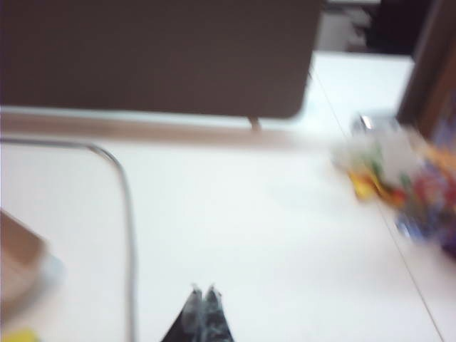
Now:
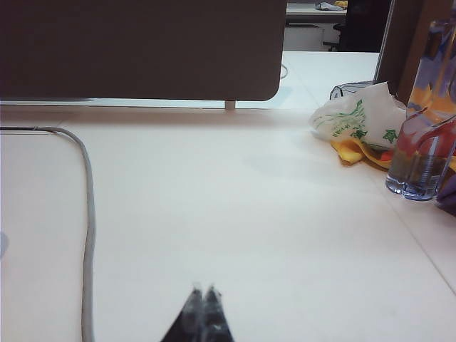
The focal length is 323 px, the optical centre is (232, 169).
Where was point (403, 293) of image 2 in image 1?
[398, 341]
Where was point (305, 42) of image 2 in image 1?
[334, 31]
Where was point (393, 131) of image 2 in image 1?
[408, 176]
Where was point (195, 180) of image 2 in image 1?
[221, 210]
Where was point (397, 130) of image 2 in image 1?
[411, 175]
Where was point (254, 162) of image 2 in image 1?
[275, 193]
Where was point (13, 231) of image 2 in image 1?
[68, 255]
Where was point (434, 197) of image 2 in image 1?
[440, 243]
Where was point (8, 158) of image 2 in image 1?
[57, 177]
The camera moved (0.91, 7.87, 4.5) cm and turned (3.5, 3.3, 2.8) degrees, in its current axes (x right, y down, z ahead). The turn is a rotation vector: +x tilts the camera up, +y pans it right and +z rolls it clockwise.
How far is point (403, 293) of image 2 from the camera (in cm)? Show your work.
In image 1: (398, 341)
Lens distortion: small
Corrected for the turn = (398, 341) rotated by (-3.5, -3.3, -2.8) degrees = (389, 354)
Disparity in y = 354 - 293 = 61 px
Pixels from centre = 354 - 169 = 185 px
Depth = (focal length · move down - pixels from centre · move ahead) / disparity = (323 · 7.87 - 185 · 4.5) / 61 = (2542.01 - 832.5) / 61 = 1709.51 / 61 = 28.0 cm
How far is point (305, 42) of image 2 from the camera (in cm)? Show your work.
In image 1: (334, 31)
Lens distortion: small
Corrected for the turn = (334, 31) rotated by (-3.5, -3.3, -2.8) degrees = (306, 52)
Disparity in y = 52 - 42 = 10 px
Pixels from centre = 52 - 169 = -117 px
Depth = (focal length · move down - pixels from centre · move ahead) / disparity = (323 · 7.87 - (-117) · 4.5) / 10 = (2542.01 - (-526.5)) / 10 = 3068.51 / 10 = 306.9 cm
